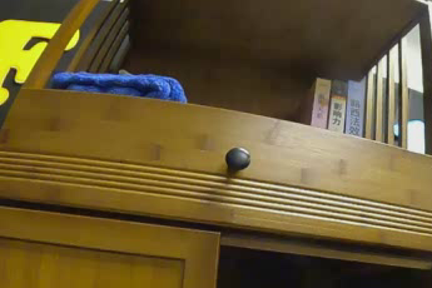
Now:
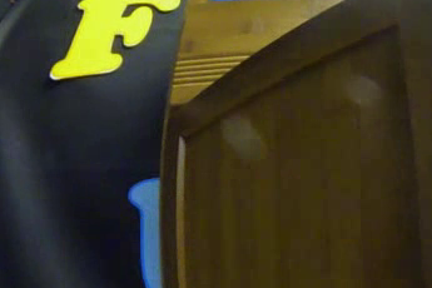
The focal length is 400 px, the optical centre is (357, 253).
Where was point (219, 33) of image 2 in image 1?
[32, 126]
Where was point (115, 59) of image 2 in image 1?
[3, 94]
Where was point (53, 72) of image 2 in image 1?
out of view
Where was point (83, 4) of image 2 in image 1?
out of view
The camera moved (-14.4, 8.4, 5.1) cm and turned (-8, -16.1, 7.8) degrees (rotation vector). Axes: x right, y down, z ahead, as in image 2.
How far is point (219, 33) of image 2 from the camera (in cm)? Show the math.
In image 1: (32, 126)
Lens distortion: too large to triangulate
Depth ~ 32.7 cm
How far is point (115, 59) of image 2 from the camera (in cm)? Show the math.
In image 1: (3, 94)
Lens distortion: too large to triangulate
Depth ~ 68.7 cm
